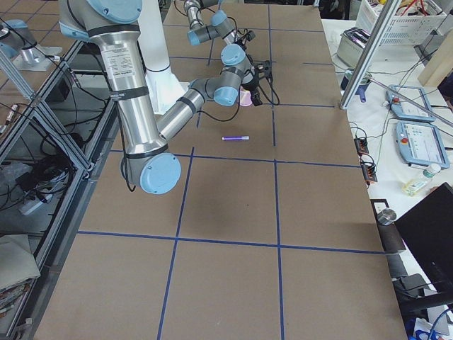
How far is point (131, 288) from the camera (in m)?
0.919
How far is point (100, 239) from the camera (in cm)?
102.3
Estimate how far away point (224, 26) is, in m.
1.216
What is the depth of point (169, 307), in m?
0.889
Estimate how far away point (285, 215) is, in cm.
108.3
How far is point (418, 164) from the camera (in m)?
1.339
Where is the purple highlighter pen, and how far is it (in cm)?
(240, 138), 131.8 cm
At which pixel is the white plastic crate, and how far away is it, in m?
(412, 22), 1.843 m
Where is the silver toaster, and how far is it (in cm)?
(352, 42), 174.6 cm
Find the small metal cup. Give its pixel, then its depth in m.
(387, 217), 1.095 m
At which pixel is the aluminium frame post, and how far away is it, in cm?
(374, 48), 113.4 cm
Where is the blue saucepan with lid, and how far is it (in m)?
(367, 78), 1.630 m
